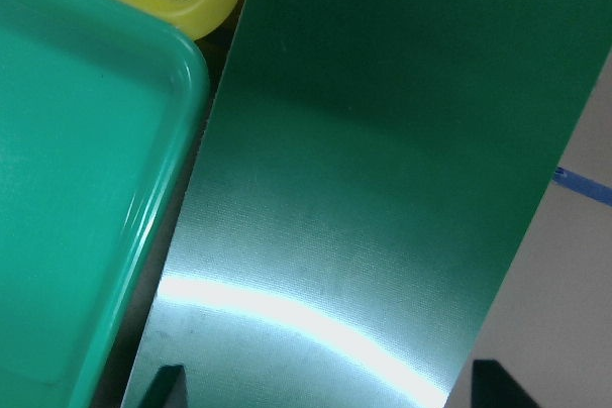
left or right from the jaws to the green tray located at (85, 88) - left
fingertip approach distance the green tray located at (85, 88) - 4.0 in
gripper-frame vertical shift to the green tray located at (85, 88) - up by 4.3 in
